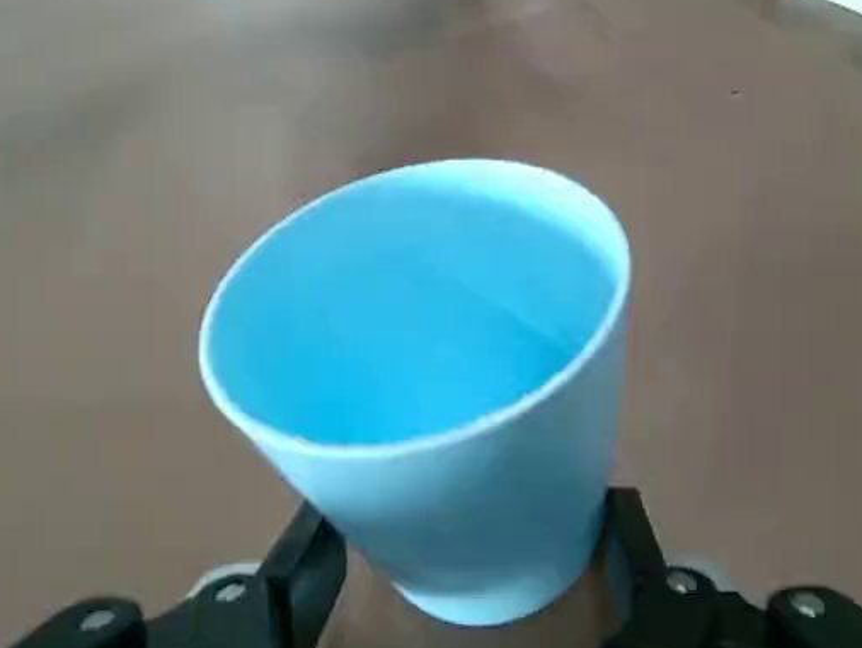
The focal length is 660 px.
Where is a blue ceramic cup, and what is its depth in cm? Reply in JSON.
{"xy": [413, 343], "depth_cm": 15.3}
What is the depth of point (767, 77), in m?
0.337
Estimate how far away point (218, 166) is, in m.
0.359
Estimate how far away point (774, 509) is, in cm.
16.1
